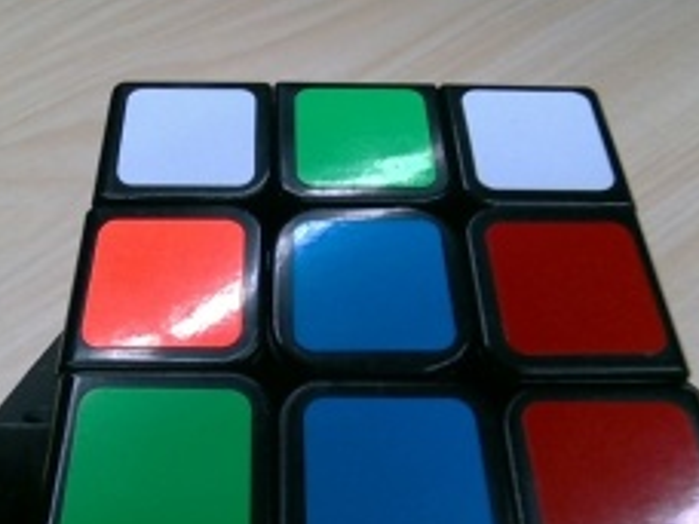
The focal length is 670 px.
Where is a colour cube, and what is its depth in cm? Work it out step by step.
Position in the image: (387, 451)
Edges: (59, 369), (685, 369)
Span in pixels = 685 - 59 = 626 px
Real span ~ 6.2 cm
Depth = focal length * real span / span in pixels = 670 * 6.2 / 626 = 6.6 cm
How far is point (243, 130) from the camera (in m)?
0.081
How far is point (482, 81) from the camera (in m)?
0.189
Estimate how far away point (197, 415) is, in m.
0.064
